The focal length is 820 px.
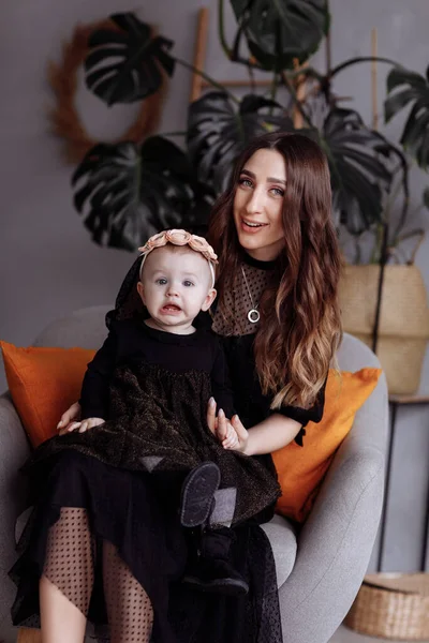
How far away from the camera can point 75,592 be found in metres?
1.45

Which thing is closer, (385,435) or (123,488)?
(123,488)

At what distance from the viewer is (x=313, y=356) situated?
71.7 inches

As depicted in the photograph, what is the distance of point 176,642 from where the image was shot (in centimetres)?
148

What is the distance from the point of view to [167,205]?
255 centimetres

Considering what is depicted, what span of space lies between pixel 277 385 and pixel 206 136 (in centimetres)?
92

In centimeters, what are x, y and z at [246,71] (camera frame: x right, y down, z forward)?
(12, -93, 306)

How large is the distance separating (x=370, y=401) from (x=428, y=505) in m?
1.02

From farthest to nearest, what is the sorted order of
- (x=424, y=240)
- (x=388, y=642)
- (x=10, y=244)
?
(x=10, y=244), (x=424, y=240), (x=388, y=642)

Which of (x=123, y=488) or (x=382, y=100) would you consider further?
(x=382, y=100)

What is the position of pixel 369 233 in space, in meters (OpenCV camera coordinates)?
(0.54, -0.31, 2.86)

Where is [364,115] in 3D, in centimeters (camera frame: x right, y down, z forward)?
(53, -73, 290)

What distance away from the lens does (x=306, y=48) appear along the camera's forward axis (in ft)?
7.68

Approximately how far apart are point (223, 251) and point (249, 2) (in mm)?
831

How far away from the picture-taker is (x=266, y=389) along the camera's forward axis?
1832 millimetres

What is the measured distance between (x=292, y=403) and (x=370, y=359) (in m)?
0.42

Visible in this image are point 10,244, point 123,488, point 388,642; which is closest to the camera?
point 123,488

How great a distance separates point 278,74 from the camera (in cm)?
261

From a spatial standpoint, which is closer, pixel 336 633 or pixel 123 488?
pixel 123 488

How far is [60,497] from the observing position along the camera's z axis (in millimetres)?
1429

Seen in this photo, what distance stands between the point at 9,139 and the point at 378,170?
1.60 metres

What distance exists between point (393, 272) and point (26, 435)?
4.01 feet

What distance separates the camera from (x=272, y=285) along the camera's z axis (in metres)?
1.92
